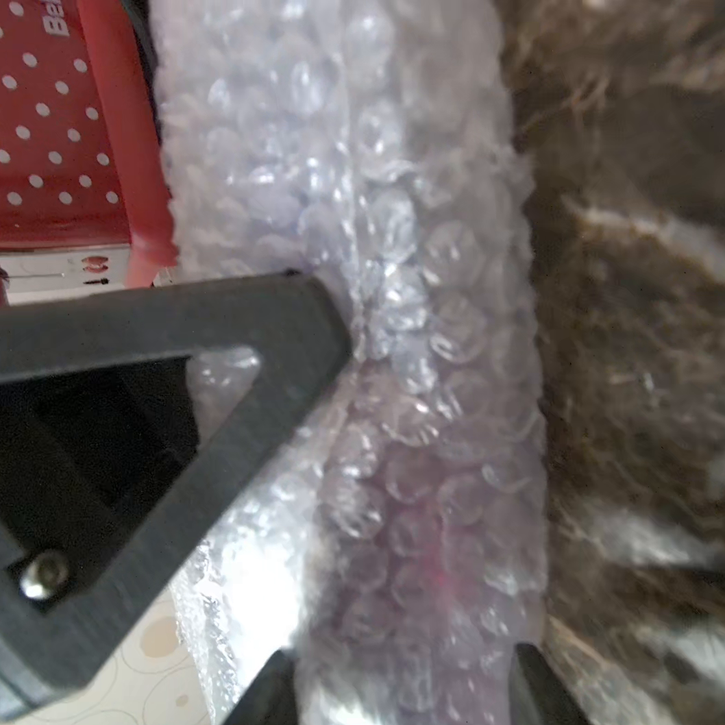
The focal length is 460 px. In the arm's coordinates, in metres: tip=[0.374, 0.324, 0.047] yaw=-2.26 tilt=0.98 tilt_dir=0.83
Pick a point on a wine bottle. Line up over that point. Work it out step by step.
Wine bottle: pixel (419, 556)
Where the gripper would land: (407, 671)
Gap right in the picture ≈ 0.001 m
Gap up in the picture ≈ 0.028 m
Picture right, in the arm's axes = (cos(yaw), sin(yaw)) = (cos(-2.26), sin(-2.26)) = (-0.636, -0.772)
Picture up, in the arm's axes = (-sin(yaw), cos(yaw)) = (0.772, -0.636)
Move = gap right × picture right + gap up × picture up = 0.001 × (-0.636, -0.772) + 0.028 × (0.772, -0.636) = (0.021, -0.019) m
Goal = tip + move = (0.374, 0.324) + (0.021, -0.019) = (0.395, 0.305) m
Length of the move = √(0.021² + (-0.019)²) = 0.028 m
Lined up before the move (within 0.02 m)? 0.028 ≥ 0.02, so no
